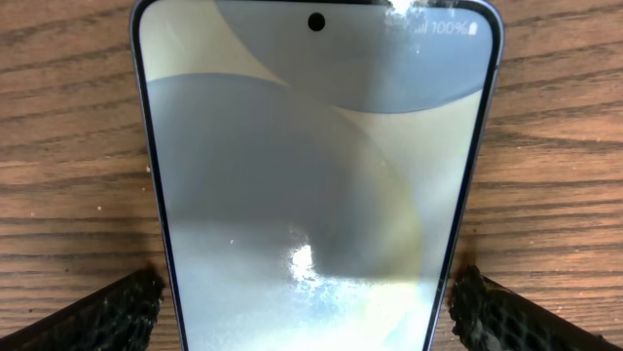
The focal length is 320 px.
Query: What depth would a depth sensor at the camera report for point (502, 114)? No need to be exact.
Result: 8 centimetres
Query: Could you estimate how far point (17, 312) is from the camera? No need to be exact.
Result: 10 centimetres
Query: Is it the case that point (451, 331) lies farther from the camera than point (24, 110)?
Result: yes
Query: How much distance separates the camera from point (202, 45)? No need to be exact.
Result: 6 centimetres
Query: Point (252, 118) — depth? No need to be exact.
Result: 7 centimetres
